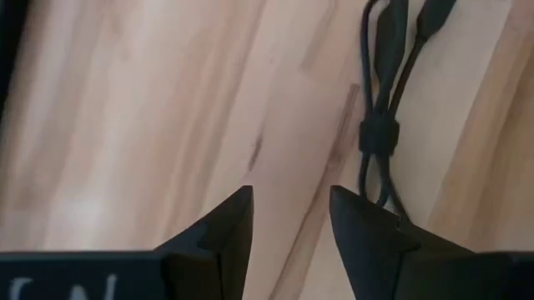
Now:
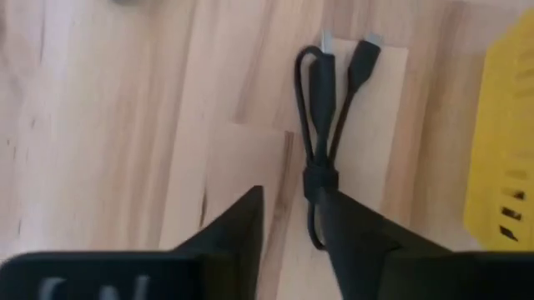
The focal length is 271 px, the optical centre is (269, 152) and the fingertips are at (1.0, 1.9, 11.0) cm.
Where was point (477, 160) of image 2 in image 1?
out of view
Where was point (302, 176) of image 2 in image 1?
[359, 129]
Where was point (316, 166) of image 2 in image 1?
[375, 117]
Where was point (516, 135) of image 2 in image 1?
out of view
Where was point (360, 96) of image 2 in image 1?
[434, 47]
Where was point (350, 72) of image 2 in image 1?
[419, 20]
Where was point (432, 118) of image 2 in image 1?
[528, 84]
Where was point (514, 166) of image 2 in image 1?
out of view
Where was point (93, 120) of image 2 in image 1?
[170, 60]
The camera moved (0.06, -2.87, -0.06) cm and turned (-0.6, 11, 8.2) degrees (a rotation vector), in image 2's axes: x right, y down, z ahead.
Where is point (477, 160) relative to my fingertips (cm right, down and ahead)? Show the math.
Match in image 1: out of view, so can't triangulate
Depth ~ 12.6 cm
Right of the camera = (x - centre x) * depth / focal length = (477 - 269) * 12.6 / 271 = 9.7 cm
Down from the camera = (y - centre y) * depth / focal length = (160 - 152) * 12.6 / 271 = 0.4 cm
From the fingertips = (right, down, depth) - fingertips = (9.7, 0.4, 12.6) - (1.0, 1.9, 11.0) = (8.7, -1.5, 1.6) cm
Would the fingertips close on that exact spot? no
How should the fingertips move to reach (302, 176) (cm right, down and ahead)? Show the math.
Match in image 1: (359, 129)
Lens distortion: small
With the camera's turn undone = (359, 129) rotated by (0.6, -11, -8.2) degrees = (300, 119)
Shift in y = 119 - 176 = -57 px
Pixels from centre = 119 - 152 = -33 px
Depth = (focal length * move down - pixels from centre * move ahead) / shift = (271 * (-2.87) - (-33) * (-0.06)) / (-57) = (-777.77 - 1.98) / (-57) = -779.75 / (-57) = 13.7 cm
Right of the camera = (x - centre x) * depth / focal length = (302 - 269) * 13.7 / 271 = 1.7 cm
Down from the camera = (y - centre y) * depth / focal length = (176 - 152) * 13.7 / 271 = 1.2 cm
From the fingertips = (right, down, depth) - fingertips = (1.7, 1.2, 13.7) - (1.0, 1.9, 11.0) = (0.7, -0.7, 2.7) cm
Would the fingertips close on that exact spot? no
